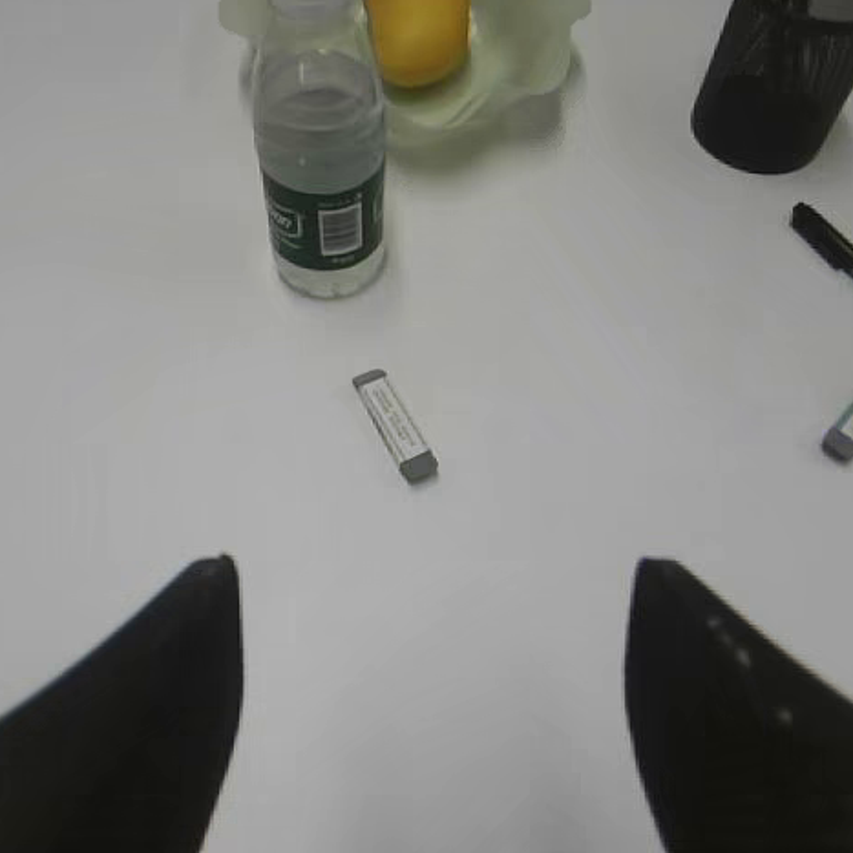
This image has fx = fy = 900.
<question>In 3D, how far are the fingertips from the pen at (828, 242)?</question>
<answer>440 mm.</answer>
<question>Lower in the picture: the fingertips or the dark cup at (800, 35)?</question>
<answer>The fingertips.</answer>
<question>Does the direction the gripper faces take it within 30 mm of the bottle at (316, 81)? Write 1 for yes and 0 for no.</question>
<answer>0</answer>
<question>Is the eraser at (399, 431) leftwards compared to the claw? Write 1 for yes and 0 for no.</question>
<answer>1</answer>
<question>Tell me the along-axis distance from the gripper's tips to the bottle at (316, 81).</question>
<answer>290 mm.</answer>
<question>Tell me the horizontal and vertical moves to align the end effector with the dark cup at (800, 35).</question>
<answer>188 mm to the right; 72 mm up.</answer>
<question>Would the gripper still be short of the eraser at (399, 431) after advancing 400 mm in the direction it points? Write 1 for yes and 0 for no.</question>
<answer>0</answer>
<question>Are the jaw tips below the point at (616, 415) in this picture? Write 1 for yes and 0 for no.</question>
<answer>1.</answer>
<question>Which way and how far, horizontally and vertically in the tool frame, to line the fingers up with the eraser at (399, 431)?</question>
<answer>11 mm to the left; 97 mm down.</answer>
